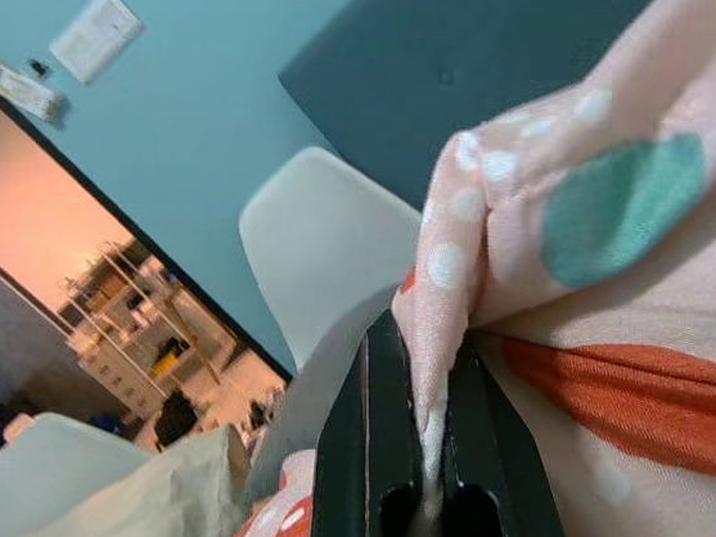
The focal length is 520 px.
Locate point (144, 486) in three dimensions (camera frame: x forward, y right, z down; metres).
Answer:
(0.937, -0.381, 0.388)

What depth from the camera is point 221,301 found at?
1.09m

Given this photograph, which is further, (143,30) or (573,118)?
(143,30)

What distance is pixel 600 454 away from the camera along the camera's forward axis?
85 mm

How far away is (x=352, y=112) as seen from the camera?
0.92m

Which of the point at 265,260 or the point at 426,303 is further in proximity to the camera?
the point at 265,260

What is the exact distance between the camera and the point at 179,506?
89.7 cm

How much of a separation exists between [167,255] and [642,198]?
1092mm

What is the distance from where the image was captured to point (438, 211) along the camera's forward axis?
3.32 inches

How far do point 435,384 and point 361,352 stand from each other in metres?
0.01

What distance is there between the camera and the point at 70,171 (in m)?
1.08

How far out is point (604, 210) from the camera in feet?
0.27

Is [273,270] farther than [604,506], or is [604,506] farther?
[273,270]

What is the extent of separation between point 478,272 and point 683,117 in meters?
0.04

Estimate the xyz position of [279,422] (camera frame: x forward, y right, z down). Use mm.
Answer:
(790, -119, 231)

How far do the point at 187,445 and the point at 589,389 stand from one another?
107.2 centimetres

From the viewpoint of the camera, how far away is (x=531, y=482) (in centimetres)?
6.8

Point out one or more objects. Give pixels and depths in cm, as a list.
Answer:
- pillow (559,290): 8.8 cm
